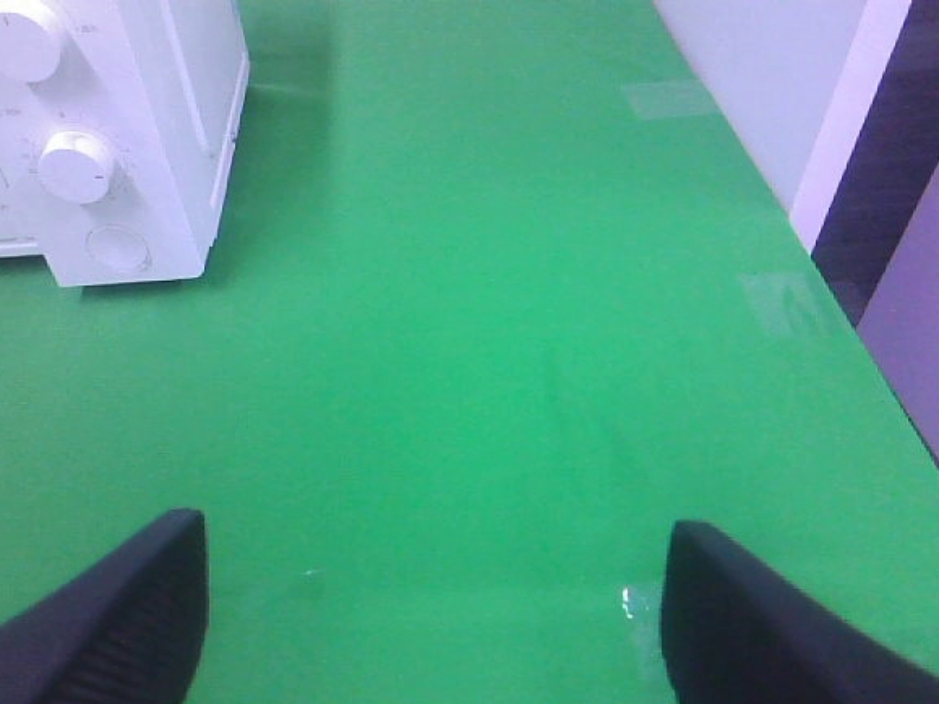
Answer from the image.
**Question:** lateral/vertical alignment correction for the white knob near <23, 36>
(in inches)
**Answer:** Left by 7.4 inches and up by 3.0 inches

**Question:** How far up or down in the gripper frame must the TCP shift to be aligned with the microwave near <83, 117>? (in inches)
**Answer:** Up by 1.5 inches

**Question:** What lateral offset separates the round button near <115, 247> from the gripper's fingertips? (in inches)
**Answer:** Left by 7.4 inches

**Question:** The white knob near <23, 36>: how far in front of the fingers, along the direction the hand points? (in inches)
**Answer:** 12.3 inches

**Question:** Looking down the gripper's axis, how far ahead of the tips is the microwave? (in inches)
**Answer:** 13.6 inches

